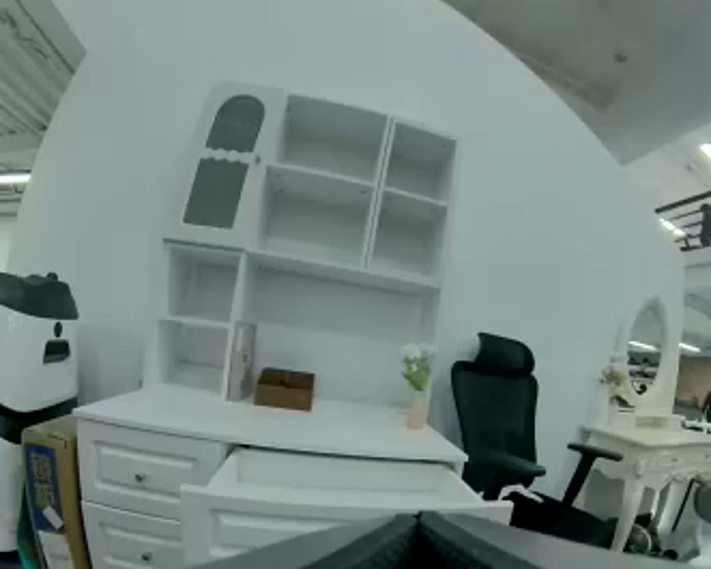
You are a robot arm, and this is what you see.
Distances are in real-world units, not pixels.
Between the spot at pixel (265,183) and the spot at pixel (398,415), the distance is 0.95 metres.
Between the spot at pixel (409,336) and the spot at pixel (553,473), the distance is 1.09 metres.
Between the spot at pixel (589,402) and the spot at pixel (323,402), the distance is 1.42 metres.
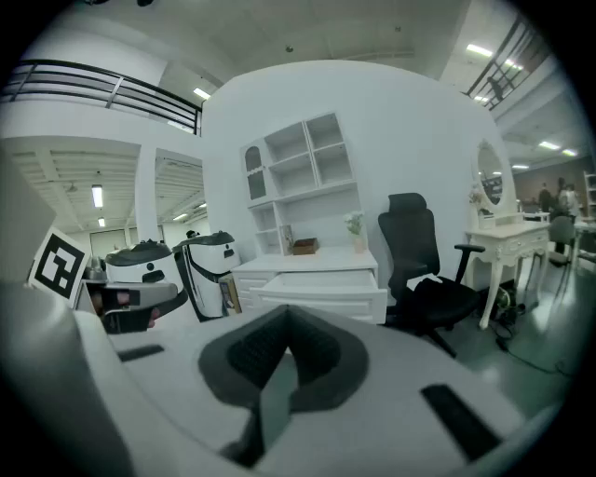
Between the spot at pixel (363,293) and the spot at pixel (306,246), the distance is 0.71 metres.
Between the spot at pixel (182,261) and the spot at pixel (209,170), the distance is 1.31 metres.
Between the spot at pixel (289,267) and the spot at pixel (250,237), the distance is 0.87 metres.
